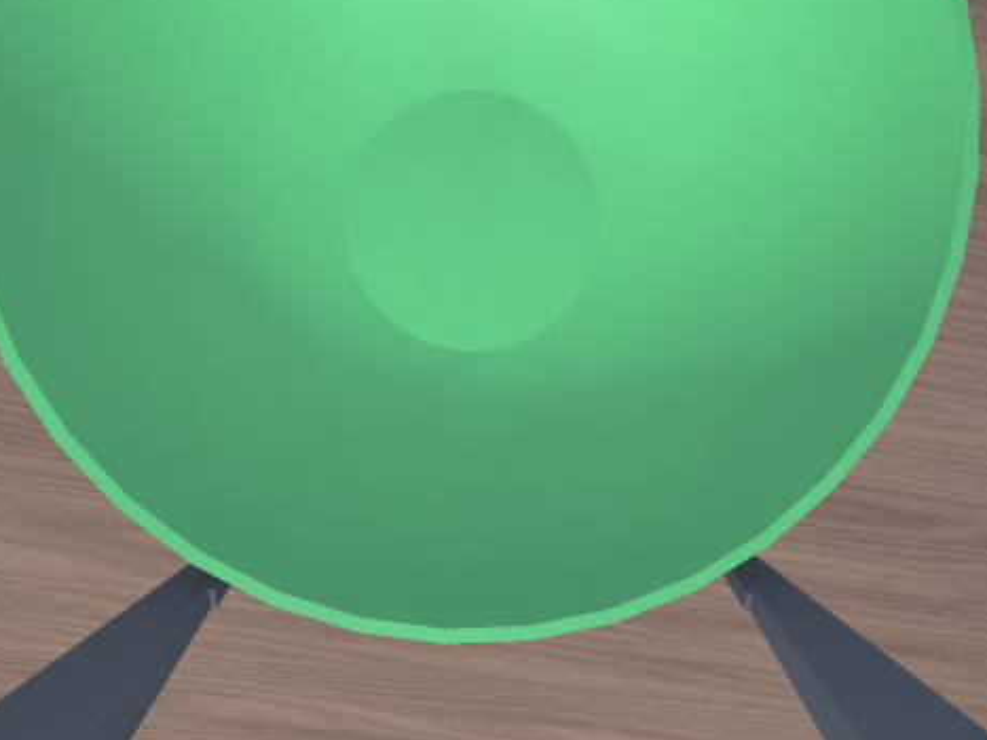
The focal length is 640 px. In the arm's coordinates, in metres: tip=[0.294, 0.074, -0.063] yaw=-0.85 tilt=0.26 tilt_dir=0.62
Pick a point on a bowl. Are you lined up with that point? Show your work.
Bowl: pixel (461, 220)
Spot straight below the gripper: (481, 532)
Gap right in the picture ≈ -0.006 m
Gap up in the picture ≈ 0.087 m
Picture right, in the arm's axes = (cos(yaw), sin(yaw)) = (cos(-0.85), sin(-0.85)) = (0.660, -0.751)
Picture up, in the arm's axes = (-sin(yaw), cos(yaw)) = (0.751, 0.660)
Move = gap right × picture right + gap up × picture up = -0.006 × (0.660, -0.751) + 0.087 × (0.751, 0.660) = (0.061, 0.062) m
New position = tip + move = (0.294, 0.074) + (0.061, 0.062) = (0.355, 0.136) m
Length of the move = √(0.061² + 0.062²) = 0.087 m
Lined up (within 0.02 m)? 0.087 ≥ 0.02, so no
